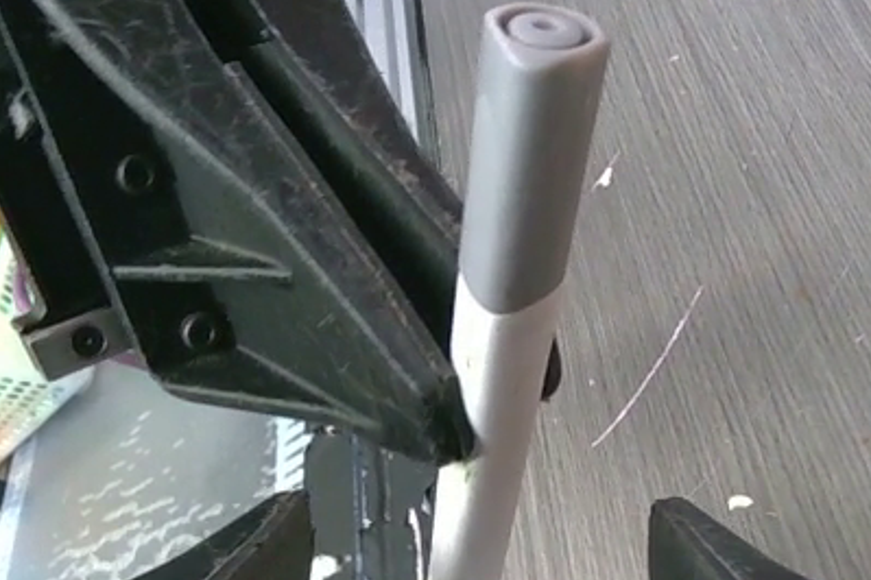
The small greyish pen cap near (x=542, y=59) lies at roughly 8cm from the camera.
The physical length of the small greyish pen cap near (x=542, y=59) comes to roughly 3cm.
